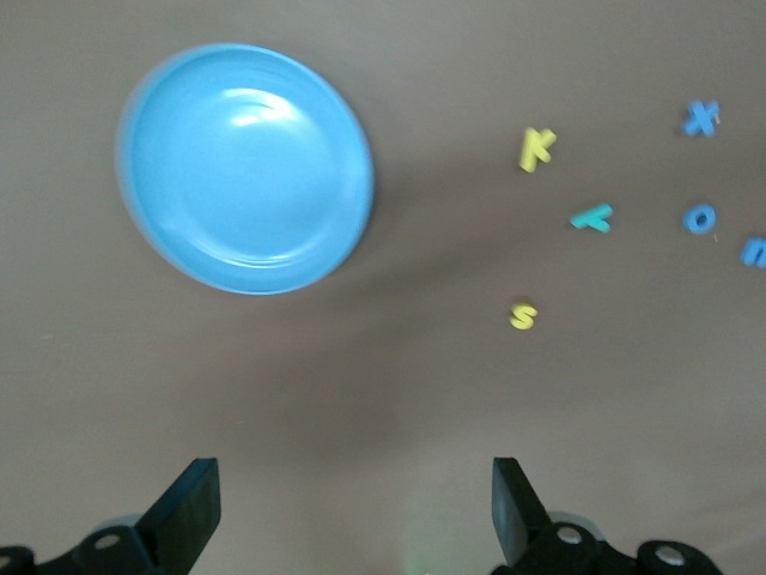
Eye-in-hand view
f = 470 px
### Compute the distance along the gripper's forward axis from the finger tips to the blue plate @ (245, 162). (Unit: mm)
236 millimetres

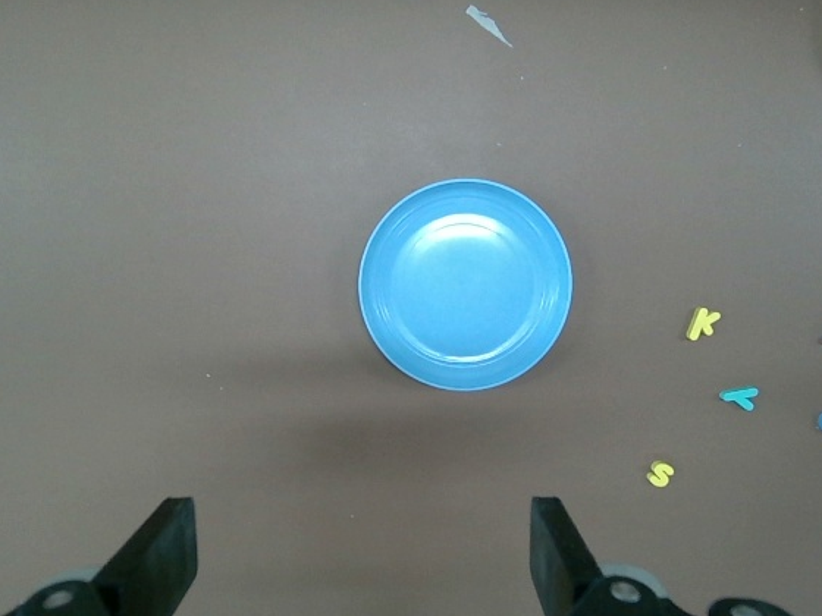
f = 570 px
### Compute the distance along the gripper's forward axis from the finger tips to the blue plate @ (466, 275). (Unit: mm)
388 millimetres

